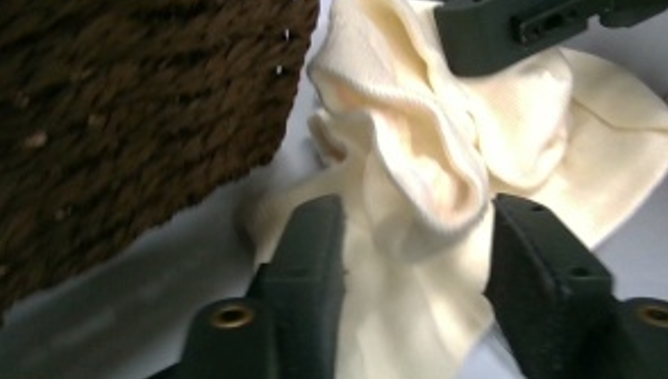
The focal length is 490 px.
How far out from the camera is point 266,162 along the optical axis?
14.3 centimetres

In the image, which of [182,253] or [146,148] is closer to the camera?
[146,148]

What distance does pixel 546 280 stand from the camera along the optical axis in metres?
0.071

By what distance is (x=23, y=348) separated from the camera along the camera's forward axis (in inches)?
4.45

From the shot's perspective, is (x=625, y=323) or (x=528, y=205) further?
(x=528, y=205)

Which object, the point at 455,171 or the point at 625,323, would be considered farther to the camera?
the point at 455,171

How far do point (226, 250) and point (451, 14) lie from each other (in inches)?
3.24

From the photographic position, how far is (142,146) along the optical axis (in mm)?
105

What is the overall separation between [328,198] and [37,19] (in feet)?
0.181

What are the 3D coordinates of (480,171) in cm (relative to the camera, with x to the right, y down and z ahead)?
(3.4, -0.4, 11.2)

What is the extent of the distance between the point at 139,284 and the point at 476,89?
4.12 inches

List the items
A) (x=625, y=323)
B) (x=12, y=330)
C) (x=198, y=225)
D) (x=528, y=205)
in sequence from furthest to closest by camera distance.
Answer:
(x=198, y=225), (x=12, y=330), (x=528, y=205), (x=625, y=323)

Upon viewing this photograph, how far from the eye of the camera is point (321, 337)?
0.241 feet

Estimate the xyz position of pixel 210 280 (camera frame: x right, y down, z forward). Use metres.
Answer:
(-0.032, 0.024, 0.130)

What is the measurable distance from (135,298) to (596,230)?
131mm

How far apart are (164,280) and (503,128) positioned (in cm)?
10.0

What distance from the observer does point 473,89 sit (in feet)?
0.457

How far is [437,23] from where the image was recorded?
11.9 cm

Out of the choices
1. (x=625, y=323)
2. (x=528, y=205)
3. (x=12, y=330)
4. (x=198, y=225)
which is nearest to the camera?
(x=625, y=323)

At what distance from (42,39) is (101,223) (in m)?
0.052

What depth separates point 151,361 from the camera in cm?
11.8

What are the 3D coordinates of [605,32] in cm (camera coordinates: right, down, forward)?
(13.1, -7.5, 22.9)

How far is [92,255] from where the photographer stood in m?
0.114
